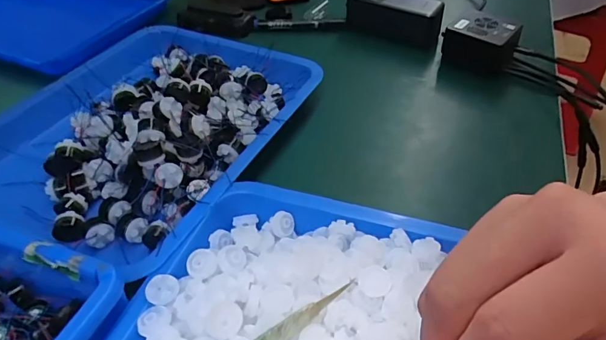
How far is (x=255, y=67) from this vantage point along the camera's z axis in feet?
1.720

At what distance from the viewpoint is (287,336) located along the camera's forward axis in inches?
10.37

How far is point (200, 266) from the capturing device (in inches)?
12.61

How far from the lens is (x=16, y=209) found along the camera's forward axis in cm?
41.4

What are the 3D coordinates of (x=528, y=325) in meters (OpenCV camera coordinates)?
(0.058, 0.040, 0.111)

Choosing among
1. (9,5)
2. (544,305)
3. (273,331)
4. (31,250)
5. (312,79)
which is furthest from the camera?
(9,5)

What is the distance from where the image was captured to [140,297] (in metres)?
0.311

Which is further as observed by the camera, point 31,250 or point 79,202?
point 79,202

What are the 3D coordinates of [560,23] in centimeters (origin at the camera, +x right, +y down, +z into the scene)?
(77.6, -44.0, 128.8)

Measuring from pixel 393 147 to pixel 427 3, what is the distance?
0.245m

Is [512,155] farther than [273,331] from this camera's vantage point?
Yes

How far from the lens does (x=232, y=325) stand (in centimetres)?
27.4

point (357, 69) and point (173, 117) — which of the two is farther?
point (357, 69)

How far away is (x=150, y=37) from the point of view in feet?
1.787

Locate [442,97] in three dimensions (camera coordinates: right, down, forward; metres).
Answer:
(0.164, -0.085, 0.512)

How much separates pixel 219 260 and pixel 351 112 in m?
0.250

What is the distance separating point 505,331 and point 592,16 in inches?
61.03

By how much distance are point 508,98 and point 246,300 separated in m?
0.390

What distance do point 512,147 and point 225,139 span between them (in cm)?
29.0

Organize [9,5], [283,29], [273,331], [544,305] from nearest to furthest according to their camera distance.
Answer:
[544,305] < [273,331] < [283,29] < [9,5]

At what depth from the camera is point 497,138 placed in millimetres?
463

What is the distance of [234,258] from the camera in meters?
0.328

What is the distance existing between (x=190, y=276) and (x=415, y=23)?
42.7cm
